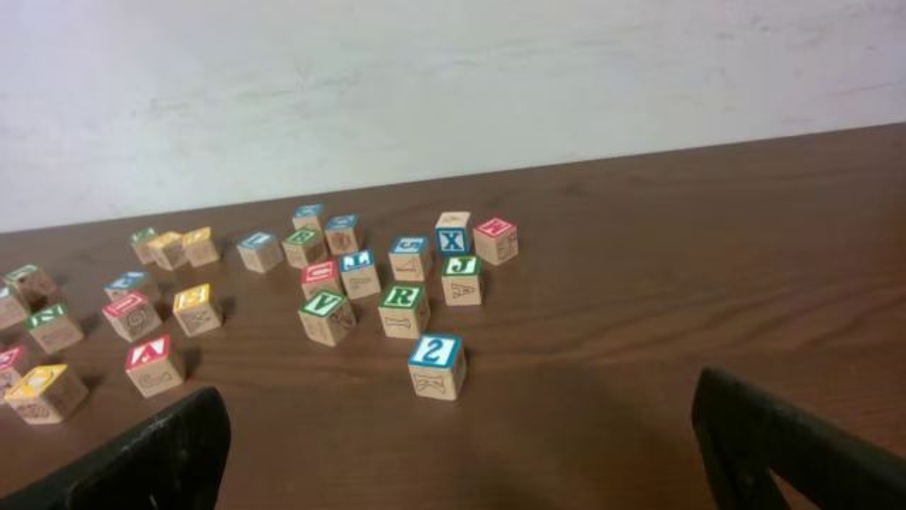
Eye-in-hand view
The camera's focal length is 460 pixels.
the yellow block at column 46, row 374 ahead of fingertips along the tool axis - 19.8 cm
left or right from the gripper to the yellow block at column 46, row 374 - left
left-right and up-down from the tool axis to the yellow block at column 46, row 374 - 30.3 cm to the left; 15.3 cm down
